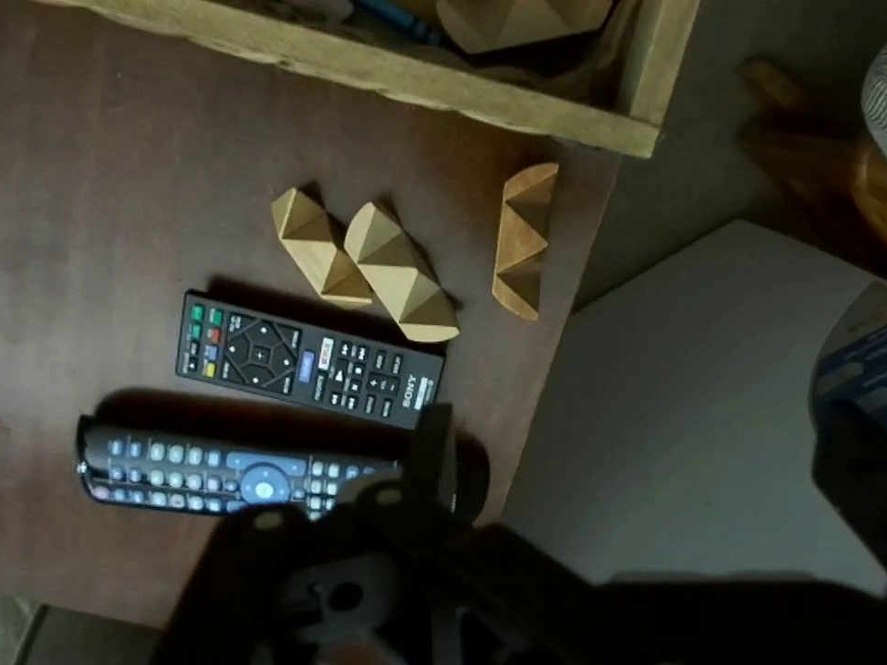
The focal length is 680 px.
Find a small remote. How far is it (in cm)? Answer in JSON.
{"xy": [148, 467], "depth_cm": 35.1}
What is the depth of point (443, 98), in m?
0.208
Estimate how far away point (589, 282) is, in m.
0.891
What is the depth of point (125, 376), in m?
0.362
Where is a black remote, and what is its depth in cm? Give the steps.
Pixel: (262, 354)
Opposite edges: (180, 332), (434, 395)
Size in pixels = sqrt((434 - 180)^2 + (395 - 332)^2) = 262 px
Actual size: about 12.9 cm
Depth = focal length * actual size / size in pixels = 680 * 12.9 / 262 = 33.5 cm
